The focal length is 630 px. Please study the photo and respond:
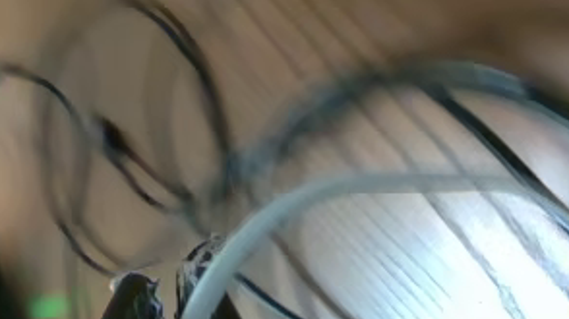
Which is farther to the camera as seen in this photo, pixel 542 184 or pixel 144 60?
pixel 144 60

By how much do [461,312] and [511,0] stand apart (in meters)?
0.11

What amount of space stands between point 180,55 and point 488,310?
0.20m

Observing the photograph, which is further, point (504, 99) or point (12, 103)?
point (12, 103)

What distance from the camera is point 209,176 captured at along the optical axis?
33.7cm

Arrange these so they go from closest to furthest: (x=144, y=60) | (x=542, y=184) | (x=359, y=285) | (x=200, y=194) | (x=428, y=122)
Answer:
(x=542, y=184), (x=428, y=122), (x=359, y=285), (x=200, y=194), (x=144, y=60)

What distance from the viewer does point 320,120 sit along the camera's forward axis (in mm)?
277

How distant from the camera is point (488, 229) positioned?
9.08 inches

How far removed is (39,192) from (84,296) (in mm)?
102

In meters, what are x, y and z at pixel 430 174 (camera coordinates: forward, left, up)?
(0.243, -0.051, -0.005)

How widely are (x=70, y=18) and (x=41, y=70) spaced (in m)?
0.07

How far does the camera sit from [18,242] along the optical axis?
552 millimetres

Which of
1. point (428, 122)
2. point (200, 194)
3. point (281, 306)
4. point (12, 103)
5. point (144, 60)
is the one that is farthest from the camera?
point (12, 103)

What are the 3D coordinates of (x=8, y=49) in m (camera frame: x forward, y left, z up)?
(0.529, 0.248, 0.099)

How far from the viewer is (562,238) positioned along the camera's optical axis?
0.701 feet

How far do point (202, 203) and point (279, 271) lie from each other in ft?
0.20

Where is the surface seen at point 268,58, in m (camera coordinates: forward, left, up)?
(0.295, 0.008, 0.047)

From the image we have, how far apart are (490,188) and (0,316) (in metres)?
0.49

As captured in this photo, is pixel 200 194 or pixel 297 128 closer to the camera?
pixel 297 128

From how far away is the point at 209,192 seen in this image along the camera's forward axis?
33.8 centimetres

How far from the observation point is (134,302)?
8.8 centimetres

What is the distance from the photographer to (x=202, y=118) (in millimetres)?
335

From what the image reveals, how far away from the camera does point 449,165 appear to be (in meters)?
0.24
